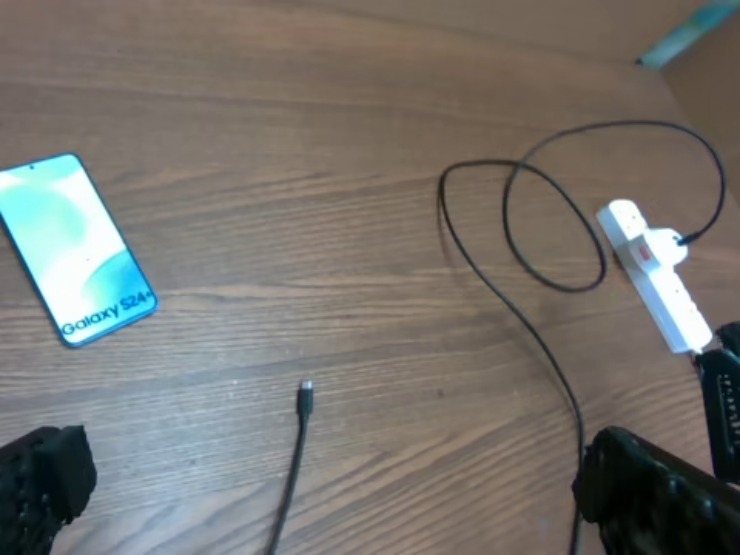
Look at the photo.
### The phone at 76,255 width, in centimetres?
Approx. 7.4 cm.

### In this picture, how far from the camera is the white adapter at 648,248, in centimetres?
Approx. 61.5 cm.

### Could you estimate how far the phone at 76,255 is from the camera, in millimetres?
Approx. 389 mm.

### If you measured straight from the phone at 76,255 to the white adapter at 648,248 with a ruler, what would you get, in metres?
Approx. 0.640 m.

